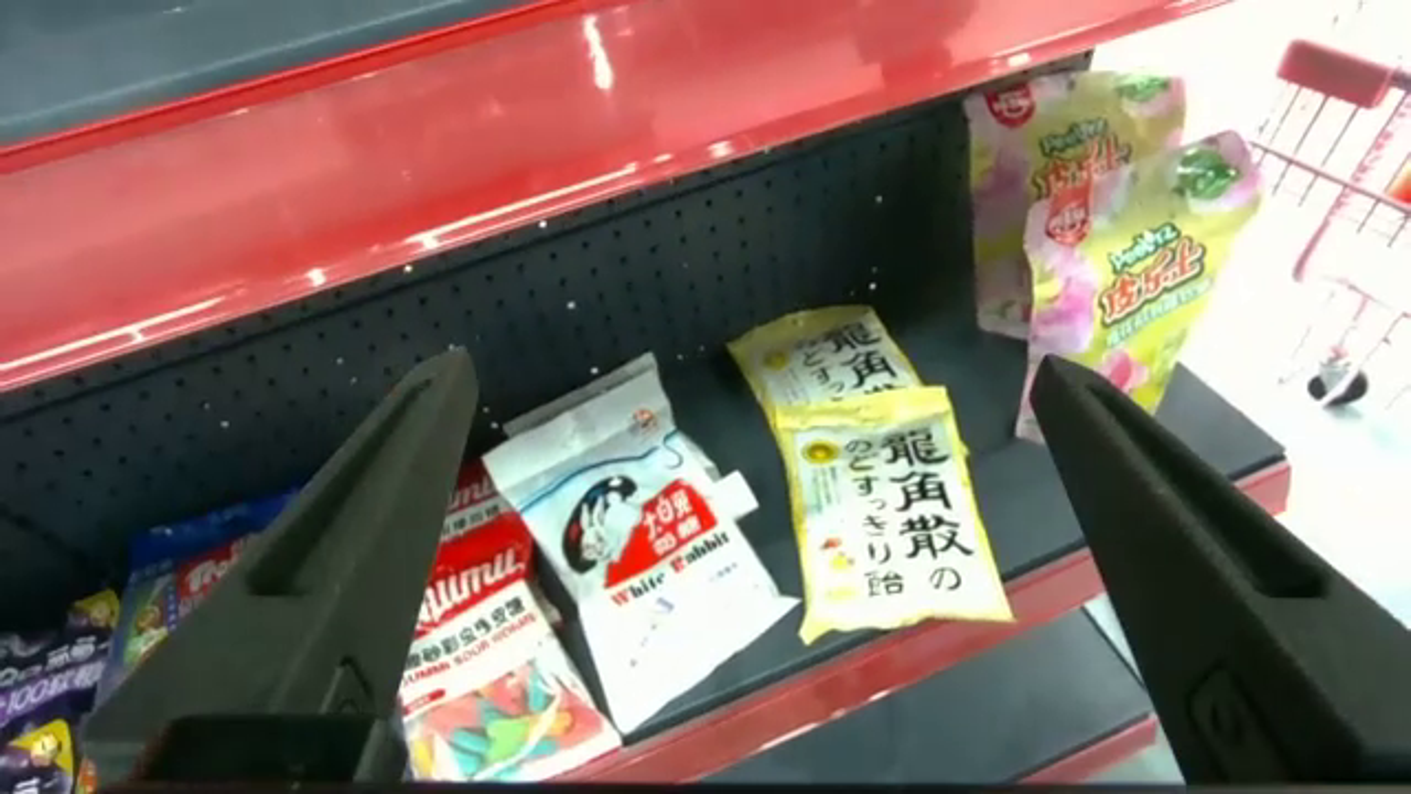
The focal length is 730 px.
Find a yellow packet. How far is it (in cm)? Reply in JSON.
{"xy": [889, 528], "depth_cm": 48.7}
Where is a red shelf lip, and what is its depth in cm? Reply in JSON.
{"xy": [217, 206], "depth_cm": 13.7}
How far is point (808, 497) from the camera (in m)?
0.51
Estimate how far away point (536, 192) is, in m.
0.15
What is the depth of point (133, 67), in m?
0.13
